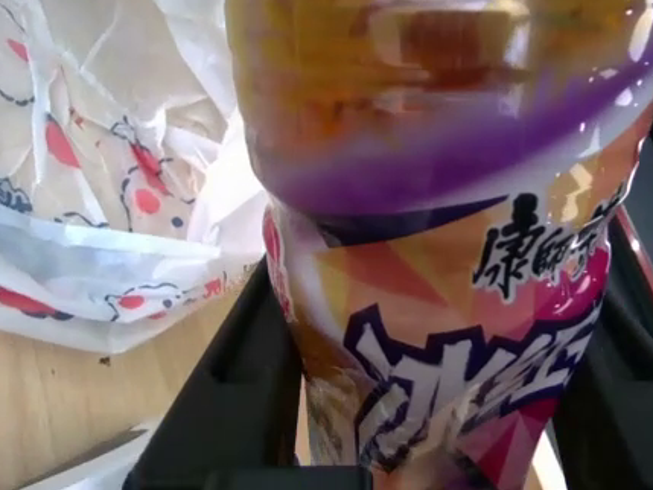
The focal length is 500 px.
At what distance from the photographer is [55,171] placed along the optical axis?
0.890 feet

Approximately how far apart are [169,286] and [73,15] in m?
0.21

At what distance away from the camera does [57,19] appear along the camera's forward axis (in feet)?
1.08

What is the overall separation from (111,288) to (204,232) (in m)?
0.10

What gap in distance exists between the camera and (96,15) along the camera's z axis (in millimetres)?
361

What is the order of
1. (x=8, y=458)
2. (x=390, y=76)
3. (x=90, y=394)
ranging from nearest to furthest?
(x=390, y=76), (x=8, y=458), (x=90, y=394)

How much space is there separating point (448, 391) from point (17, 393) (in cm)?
19.0

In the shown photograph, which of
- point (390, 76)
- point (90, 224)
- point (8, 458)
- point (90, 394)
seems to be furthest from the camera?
point (90, 224)

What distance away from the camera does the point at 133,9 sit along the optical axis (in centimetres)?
38.4

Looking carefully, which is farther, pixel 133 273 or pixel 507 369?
pixel 133 273

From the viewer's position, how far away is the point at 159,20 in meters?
0.40

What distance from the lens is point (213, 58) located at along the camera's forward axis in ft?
1.32

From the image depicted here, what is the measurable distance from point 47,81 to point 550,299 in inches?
12.26

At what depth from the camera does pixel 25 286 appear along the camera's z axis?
20.4 centimetres

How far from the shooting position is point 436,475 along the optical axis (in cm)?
8.8

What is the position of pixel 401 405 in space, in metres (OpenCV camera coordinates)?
(0.012, 0.026, 0.079)

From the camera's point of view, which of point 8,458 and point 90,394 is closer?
point 8,458

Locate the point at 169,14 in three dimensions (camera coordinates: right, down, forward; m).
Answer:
(-0.119, -0.177, 0.399)

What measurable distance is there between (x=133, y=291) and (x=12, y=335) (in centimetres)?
5.1

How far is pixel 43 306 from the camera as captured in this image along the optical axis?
0.686 feet

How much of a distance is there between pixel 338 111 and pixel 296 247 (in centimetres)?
2.3

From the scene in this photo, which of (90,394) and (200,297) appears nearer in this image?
(90,394)

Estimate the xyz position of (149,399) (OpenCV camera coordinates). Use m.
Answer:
(-0.091, 0.080, 0.268)
